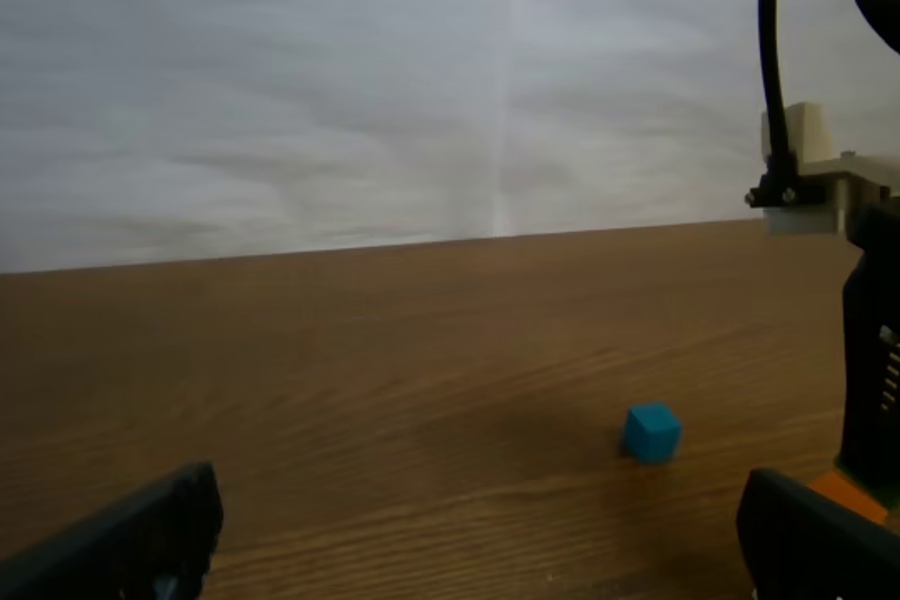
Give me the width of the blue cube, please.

3.5 cm

